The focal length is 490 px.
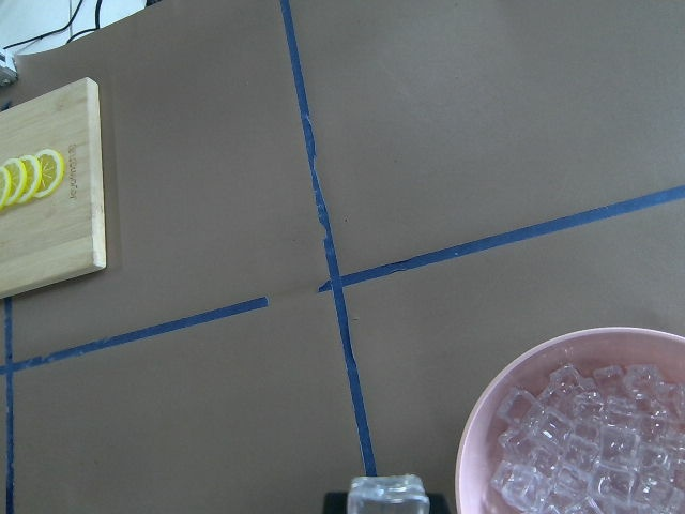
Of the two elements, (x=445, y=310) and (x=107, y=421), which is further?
(x=107, y=421)

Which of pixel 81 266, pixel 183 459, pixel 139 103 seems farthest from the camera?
pixel 139 103

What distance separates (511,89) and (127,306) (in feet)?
1.46

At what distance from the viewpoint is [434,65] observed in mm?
489

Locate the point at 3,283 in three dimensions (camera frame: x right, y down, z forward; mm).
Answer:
(-392, 32, 568)

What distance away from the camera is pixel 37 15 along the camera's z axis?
2.756 ft

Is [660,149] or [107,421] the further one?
[107,421]

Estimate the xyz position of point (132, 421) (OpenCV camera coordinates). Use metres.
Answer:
(-0.214, 0.168, 0.500)

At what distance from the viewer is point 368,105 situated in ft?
1.64

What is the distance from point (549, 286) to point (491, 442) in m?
0.14

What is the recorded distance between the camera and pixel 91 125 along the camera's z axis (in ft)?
1.92

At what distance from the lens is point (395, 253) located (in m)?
0.46

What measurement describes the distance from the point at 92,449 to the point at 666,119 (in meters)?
0.62

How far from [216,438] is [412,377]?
0.20 meters

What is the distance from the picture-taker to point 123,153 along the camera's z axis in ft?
1.90

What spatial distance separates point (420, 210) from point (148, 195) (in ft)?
1.01

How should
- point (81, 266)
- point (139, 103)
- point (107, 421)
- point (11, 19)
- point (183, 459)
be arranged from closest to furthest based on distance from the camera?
point (183, 459), point (107, 421), point (81, 266), point (139, 103), point (11, 19)

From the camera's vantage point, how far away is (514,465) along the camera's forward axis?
35.9 centimetres

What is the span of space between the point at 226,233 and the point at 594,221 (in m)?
0.35

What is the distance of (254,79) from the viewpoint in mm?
549

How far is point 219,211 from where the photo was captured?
0.53 metres

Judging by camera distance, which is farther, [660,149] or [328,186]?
[328,186]

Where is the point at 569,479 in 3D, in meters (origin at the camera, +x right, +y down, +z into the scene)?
(0.155, 0.154, 0.340)
